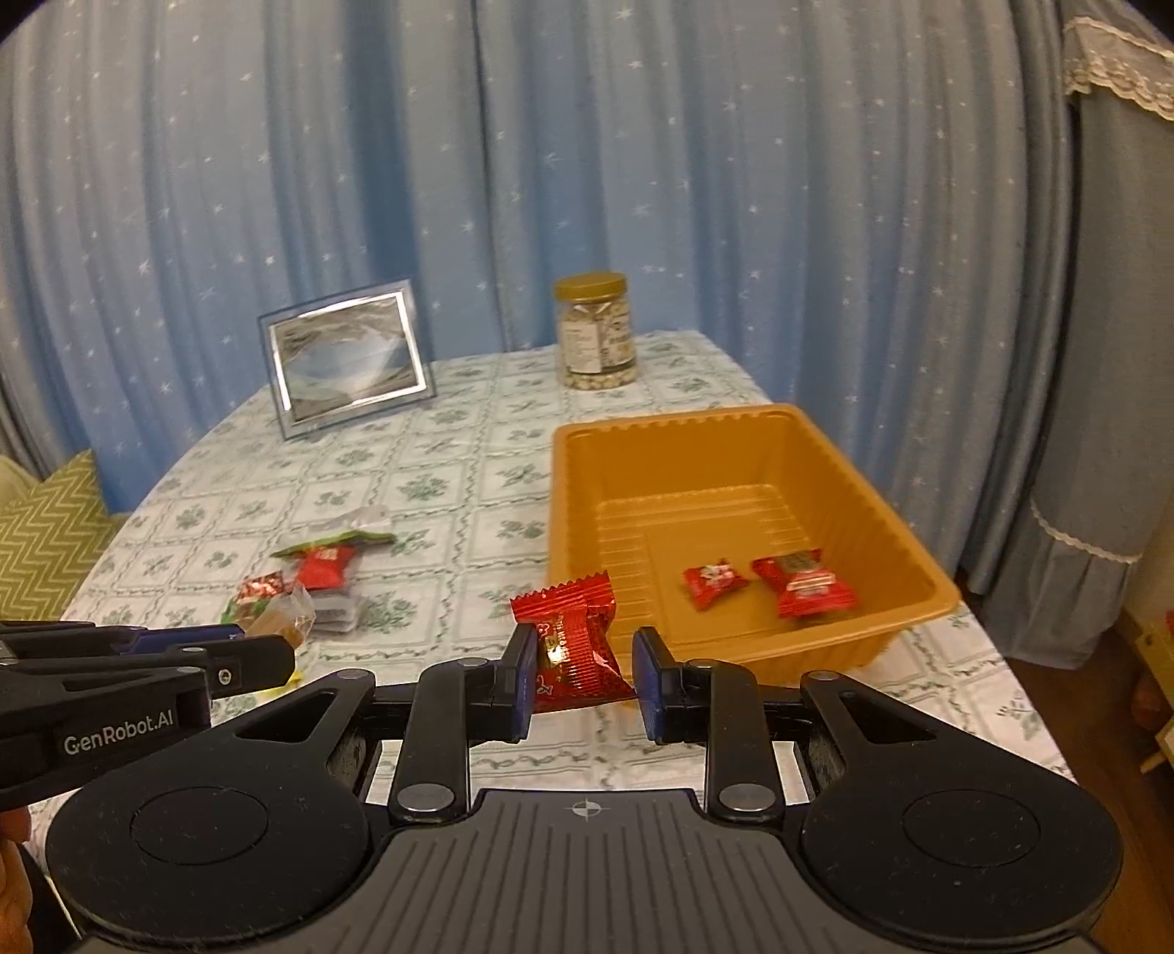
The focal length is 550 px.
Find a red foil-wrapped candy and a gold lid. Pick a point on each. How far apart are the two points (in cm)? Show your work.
Red foil-wrapped candy: pixel (805, 584), depth ≈ 31.5 cm
Gold lid: pixel (593, 286), depth ≈ 64.7 cm
Gap across the image ≈ 34.5 cm
Depth gap = 64.7 - 31.5 = 33.2 cm
Straight-line distance = √(gap across the image² + depth gap²) = √(34.5² + 33.2²) = 47.9 cm
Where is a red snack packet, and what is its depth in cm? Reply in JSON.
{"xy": [572, 617], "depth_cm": 14.2}
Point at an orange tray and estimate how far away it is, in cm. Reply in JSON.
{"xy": [650, 498], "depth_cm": 47.4}
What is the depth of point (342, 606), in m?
0.362
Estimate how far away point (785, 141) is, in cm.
79.6
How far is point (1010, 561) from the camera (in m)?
1.094
